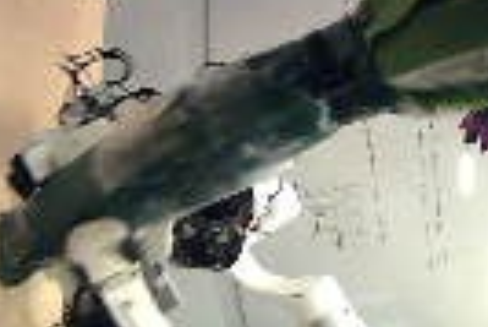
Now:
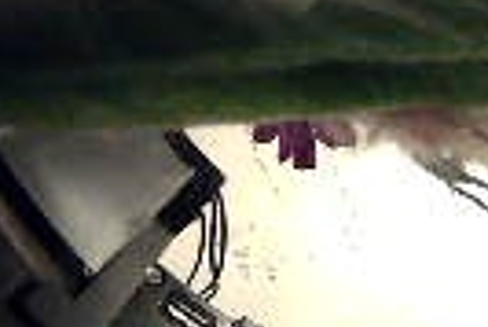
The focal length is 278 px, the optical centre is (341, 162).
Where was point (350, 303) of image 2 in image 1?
[401, 295]
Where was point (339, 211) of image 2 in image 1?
[425, 201]
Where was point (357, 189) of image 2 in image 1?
[449, 185]
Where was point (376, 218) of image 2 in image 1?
[456, 220]
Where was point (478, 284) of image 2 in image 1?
out of view
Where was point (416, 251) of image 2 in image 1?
[481, 266]
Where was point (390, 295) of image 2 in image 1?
[441, 301]
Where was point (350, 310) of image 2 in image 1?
[399, 302]
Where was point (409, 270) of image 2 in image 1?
[467, 282]
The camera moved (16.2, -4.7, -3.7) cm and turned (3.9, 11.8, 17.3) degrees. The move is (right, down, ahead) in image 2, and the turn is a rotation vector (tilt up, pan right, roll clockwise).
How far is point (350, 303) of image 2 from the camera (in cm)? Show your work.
Match in image 1: (401, 295)
Lens distortion: too large to triangulate
Estimated depth ≈ 114.0 cm
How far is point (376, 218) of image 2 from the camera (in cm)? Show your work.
Match in image 1: (456, 220)
Lens distortion: too large to triangulate
Estimated depth ≈ 120.1 cm
